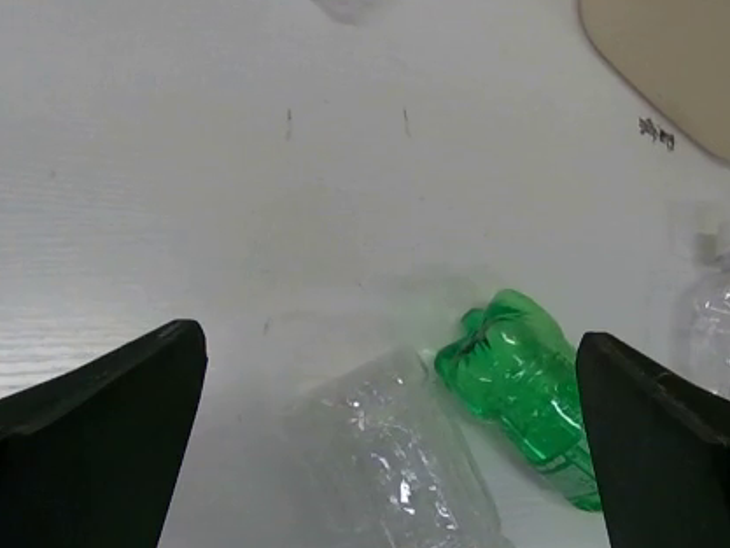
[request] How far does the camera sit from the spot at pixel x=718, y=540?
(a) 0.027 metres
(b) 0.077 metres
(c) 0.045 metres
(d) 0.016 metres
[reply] b
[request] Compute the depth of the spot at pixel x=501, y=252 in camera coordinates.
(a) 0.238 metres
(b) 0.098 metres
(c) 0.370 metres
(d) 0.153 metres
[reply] c
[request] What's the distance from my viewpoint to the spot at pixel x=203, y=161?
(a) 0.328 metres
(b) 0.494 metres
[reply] a
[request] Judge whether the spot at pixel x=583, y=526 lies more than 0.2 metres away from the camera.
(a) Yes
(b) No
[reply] a
